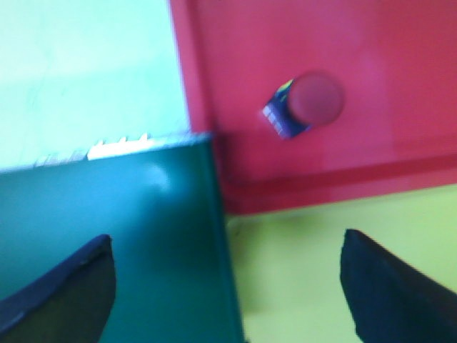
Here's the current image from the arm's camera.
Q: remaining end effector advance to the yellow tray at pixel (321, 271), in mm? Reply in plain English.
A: Projected onto the approach axis, the distance from the fingertips to the yellow tray at pixel (321, 271) comes to 165 mm.
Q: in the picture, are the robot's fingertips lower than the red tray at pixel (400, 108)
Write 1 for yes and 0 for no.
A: 1.
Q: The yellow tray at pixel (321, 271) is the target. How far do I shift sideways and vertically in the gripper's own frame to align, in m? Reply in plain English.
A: Aligning the claw with the yellow tray at pixel (321, 271) in the gripper frame takes 0.081 m right and 0.130 m down.
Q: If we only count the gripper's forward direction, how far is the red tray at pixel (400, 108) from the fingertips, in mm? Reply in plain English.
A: Along where the gripper points, the separation between its tips and the red tray at pixel (400, 108) is 225 mm.
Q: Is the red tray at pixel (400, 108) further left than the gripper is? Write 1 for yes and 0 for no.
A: 0
